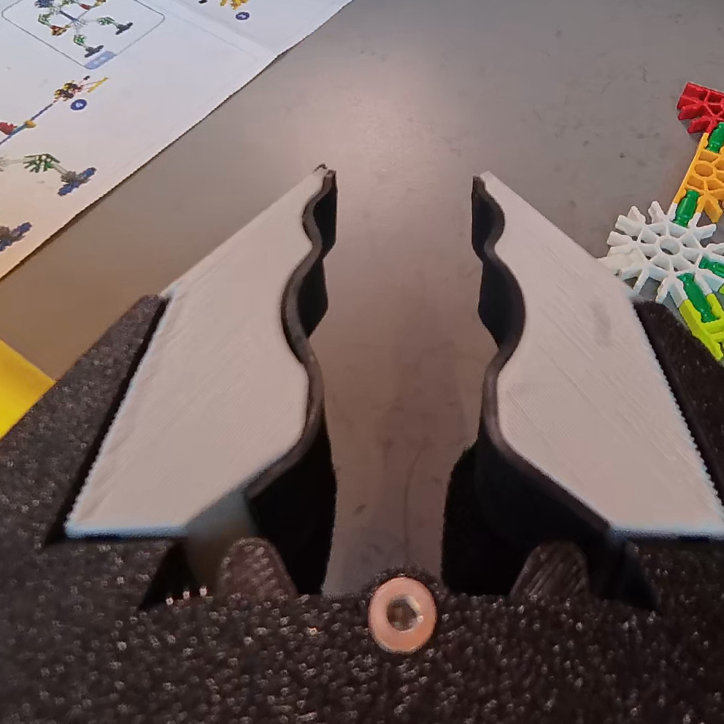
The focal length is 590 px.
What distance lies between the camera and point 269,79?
0.243 meters

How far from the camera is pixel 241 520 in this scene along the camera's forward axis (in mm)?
71

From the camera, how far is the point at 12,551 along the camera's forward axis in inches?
2.73

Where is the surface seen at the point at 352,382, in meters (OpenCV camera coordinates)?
(-0.002, 0.004, 0.186)

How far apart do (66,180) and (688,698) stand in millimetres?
249

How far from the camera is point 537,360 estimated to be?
84mm

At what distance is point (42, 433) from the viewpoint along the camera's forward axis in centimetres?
8.0

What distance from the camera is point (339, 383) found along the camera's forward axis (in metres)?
0.186

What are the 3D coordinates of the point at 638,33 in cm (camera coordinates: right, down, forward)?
(12.4, -14.6, 22.8)

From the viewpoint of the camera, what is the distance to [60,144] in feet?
0.787

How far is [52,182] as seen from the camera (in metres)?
0.232

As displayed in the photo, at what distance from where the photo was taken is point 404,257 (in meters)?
0.200

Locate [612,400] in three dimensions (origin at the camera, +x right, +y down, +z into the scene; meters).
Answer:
(0.034, 0.004, 0.078)
